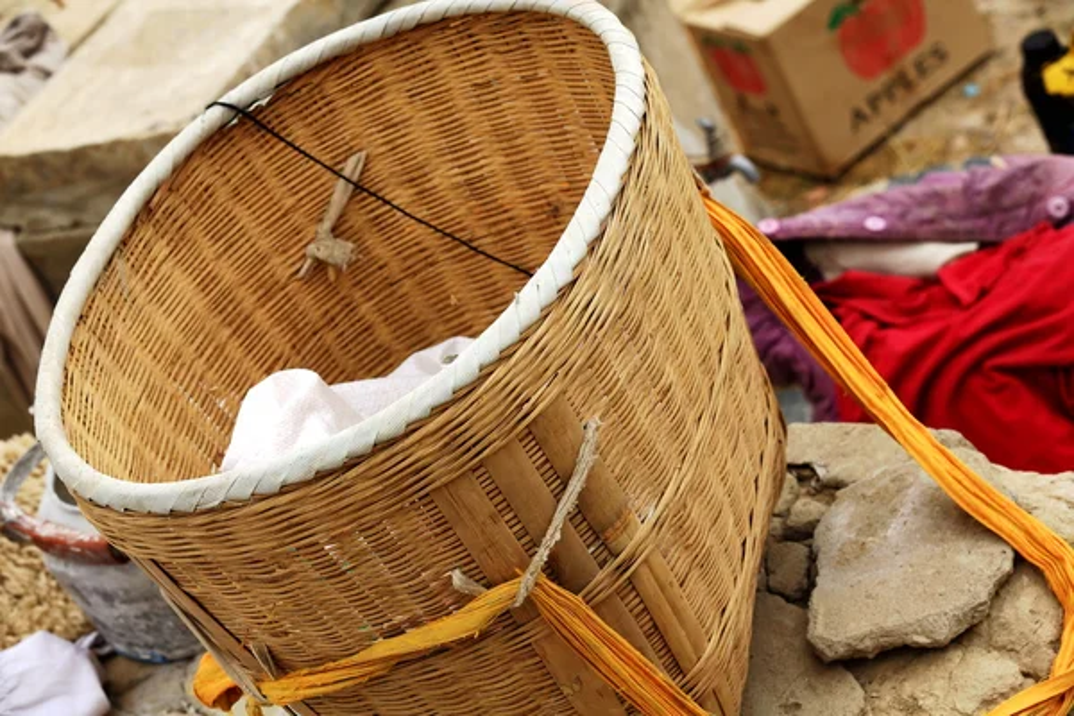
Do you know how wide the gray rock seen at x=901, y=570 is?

About 0.15 m.

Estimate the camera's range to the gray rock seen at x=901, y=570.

About 1.54 m.

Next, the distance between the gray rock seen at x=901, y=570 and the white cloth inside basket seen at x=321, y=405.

About 0.46 m.

